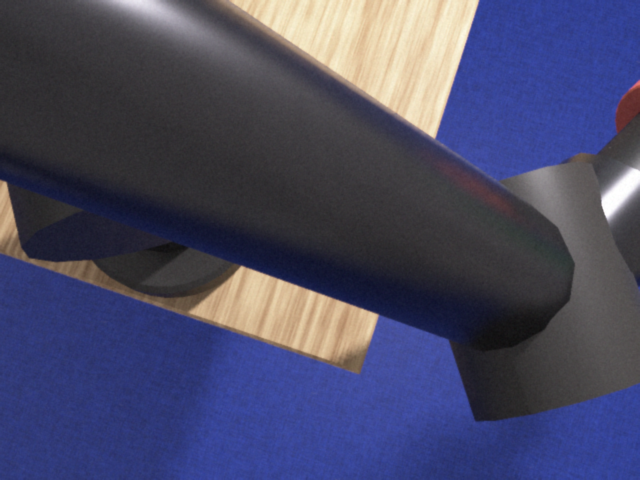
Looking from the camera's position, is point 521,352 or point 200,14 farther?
point 521,352

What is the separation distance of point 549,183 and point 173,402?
107.3 centimetres

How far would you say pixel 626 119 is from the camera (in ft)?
1.41

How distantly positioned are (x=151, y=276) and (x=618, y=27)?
1269 millimetres

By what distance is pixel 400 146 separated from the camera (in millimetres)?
243

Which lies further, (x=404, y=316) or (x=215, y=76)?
(x=404, y=316)

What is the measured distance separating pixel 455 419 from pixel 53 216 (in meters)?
1.11

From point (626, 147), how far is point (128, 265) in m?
0.30

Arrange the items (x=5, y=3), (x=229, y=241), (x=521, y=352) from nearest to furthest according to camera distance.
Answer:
(x=5, y=3) < (x=229, y=241) < (x=521, y=352)

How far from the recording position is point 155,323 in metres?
1.32

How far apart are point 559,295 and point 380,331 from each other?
1.01m

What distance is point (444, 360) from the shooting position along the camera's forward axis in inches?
51.66

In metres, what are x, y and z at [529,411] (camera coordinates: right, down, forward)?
(0.093, 0.076, 0.324)

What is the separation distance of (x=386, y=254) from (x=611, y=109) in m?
1.30

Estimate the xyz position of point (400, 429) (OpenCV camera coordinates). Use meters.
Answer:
(0.142, 0.335, 1.289)

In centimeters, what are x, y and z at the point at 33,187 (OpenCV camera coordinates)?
(-7.4, -1.4, 18.8)

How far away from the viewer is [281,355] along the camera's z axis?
131.0 cm

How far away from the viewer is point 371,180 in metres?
0.23

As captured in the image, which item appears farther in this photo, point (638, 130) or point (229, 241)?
point (638, 130)

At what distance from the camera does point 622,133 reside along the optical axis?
39.8cm

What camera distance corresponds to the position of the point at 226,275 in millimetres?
490

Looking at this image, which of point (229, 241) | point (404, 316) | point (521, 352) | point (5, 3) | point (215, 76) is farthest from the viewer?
point (521, 352)

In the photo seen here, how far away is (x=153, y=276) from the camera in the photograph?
1.546 feet
